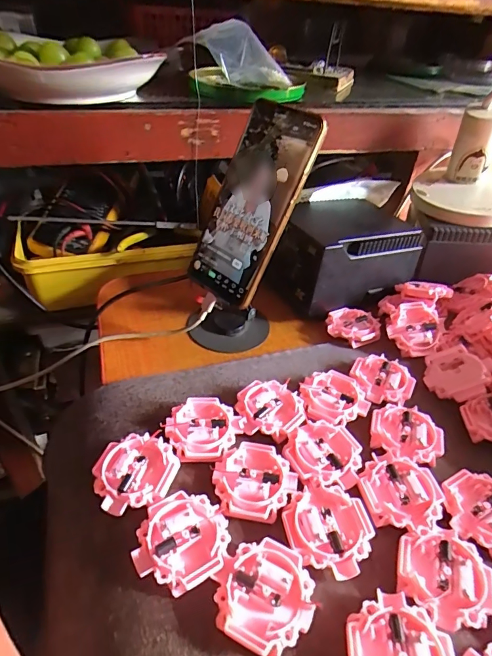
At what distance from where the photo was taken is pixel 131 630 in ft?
0.720

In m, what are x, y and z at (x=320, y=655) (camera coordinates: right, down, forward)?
(0.038, 0.169, 0.216)

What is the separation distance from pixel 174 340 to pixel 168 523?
0.616 feet

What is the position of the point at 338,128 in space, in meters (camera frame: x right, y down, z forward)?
(0.106, -0.229, 0.479)

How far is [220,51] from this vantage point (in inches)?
19.19

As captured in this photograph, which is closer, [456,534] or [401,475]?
[456,534]

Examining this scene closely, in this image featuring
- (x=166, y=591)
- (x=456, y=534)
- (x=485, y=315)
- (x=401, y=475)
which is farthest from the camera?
(x=485, y=315)

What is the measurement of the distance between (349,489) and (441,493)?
60 millimetres

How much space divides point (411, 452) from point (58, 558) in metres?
0.251

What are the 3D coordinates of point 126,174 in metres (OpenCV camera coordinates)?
(-0.164, -0.211, 0.577)

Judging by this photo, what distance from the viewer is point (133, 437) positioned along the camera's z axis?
29.4 cm

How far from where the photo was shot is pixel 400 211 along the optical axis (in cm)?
56.4

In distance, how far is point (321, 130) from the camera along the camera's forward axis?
0.321 meters

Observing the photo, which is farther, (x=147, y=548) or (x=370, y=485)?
(x=370, y=485)

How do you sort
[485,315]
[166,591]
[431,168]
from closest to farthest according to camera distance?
[166,591]
[485,315]
[431,168]

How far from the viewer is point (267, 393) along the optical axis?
1.108 feet

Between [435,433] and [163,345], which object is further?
[163,345]

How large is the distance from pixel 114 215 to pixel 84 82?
23.9 cm

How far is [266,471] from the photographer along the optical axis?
0.929 ft

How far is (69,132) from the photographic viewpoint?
38.8cm

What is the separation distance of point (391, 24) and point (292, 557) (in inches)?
34.58

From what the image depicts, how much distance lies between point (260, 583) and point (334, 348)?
233 mm

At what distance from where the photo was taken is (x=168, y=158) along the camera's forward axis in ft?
1.441
